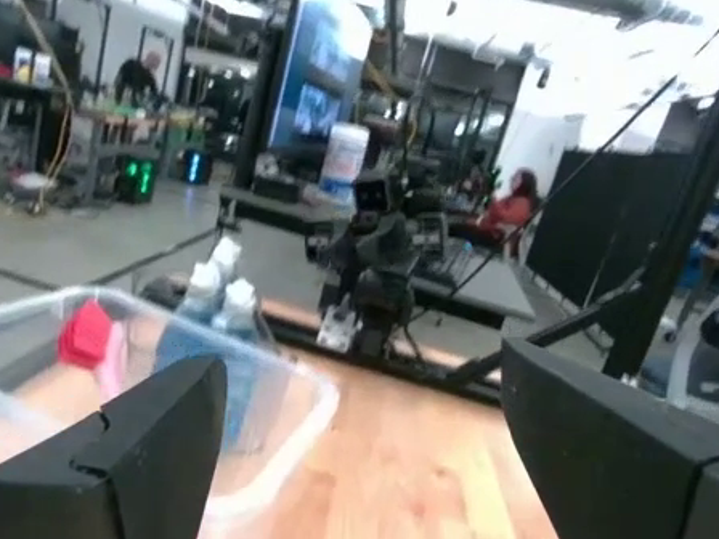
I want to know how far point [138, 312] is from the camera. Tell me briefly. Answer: Looks like 0.4 m.
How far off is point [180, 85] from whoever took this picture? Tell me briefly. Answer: Estimated at 5.2 m.
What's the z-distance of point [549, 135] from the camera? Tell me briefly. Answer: About 5.0 m from the camera.
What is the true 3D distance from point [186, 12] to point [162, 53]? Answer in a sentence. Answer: I'd say 0.5 m.
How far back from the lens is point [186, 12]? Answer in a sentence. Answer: Its depth is about 5.1 m.
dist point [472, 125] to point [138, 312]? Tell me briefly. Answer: About 5.1 m, straight-line.
